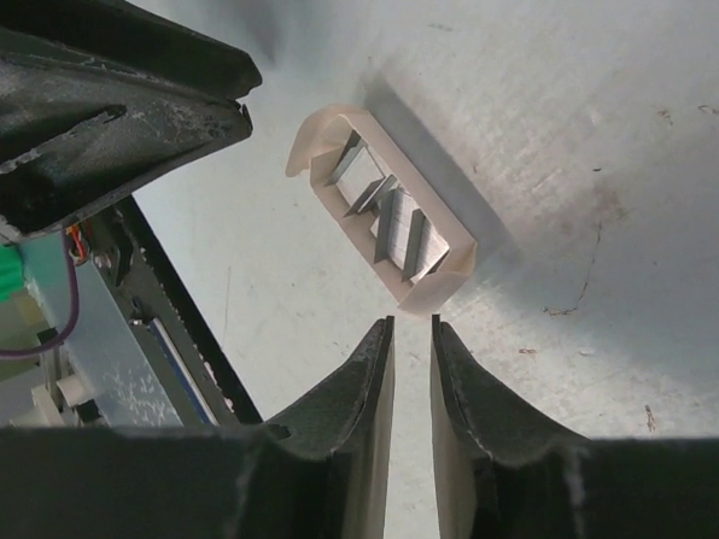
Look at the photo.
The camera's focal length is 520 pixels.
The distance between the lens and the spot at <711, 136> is 9.5 cm.
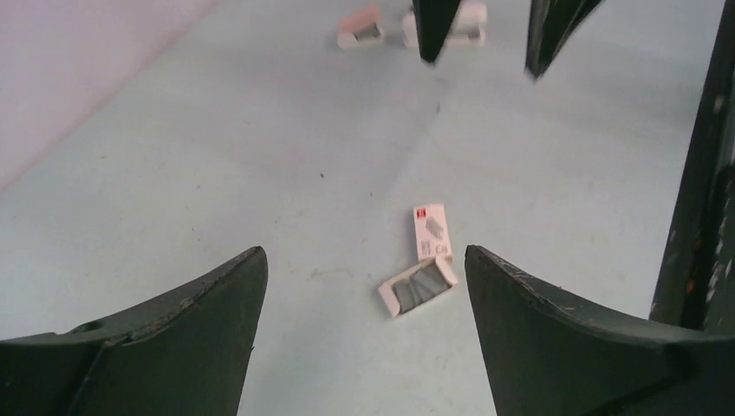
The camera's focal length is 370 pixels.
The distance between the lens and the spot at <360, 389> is 30.0 cm.
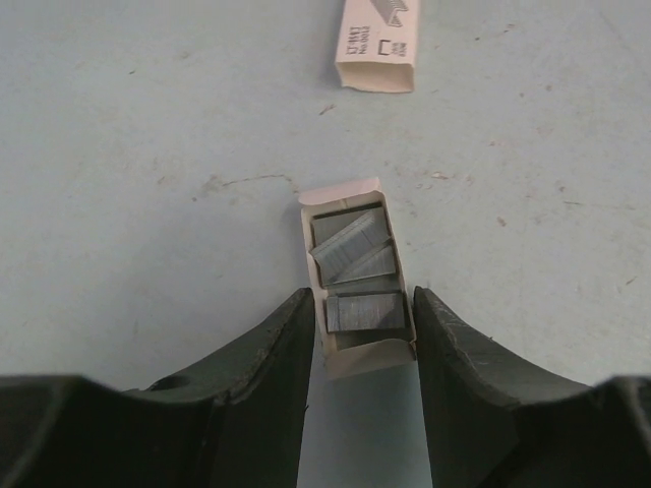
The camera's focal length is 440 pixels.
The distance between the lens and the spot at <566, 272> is 14.2 cm.
